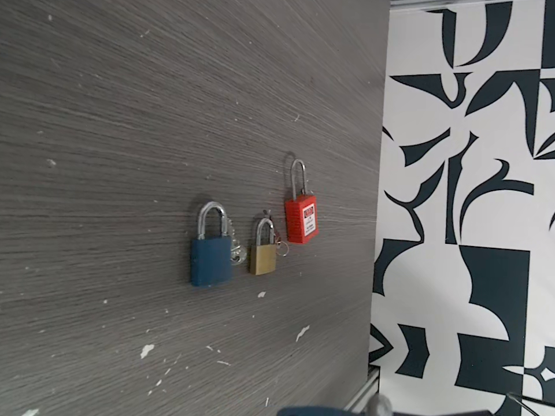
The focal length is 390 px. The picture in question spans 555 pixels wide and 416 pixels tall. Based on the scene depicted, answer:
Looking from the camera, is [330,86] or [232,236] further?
[330,86]

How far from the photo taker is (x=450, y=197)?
0.72 m

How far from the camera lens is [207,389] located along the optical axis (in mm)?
358

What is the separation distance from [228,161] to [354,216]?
1.073 feet

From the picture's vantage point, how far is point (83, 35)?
0.26 meters

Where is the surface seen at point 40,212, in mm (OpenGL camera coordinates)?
(-119, -3, -242)

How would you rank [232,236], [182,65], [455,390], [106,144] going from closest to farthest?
[106,144] < [182,65] < [232,236] < [455,390]

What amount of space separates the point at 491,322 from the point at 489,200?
0.732 feet

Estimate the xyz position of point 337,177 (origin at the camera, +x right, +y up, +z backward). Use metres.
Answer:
(0.093, 0.042, -0.570)

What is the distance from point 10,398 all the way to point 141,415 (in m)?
0.09

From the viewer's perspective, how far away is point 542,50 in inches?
25.55

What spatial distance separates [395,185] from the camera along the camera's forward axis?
788 mm

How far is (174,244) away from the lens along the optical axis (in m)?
0.32

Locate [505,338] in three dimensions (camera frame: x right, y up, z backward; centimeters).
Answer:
(43.4, -23.4, -65.5)

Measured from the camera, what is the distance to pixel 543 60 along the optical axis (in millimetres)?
647

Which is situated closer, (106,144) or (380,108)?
(106,144)

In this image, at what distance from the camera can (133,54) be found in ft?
0.93

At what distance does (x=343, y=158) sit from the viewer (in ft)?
1.93

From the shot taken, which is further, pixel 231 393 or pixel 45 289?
pixel 231 393

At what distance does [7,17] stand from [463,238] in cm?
70.2

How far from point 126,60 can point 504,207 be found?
660mm

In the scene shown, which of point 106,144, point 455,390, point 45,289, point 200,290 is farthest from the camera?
point 455,390

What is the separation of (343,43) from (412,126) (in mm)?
284
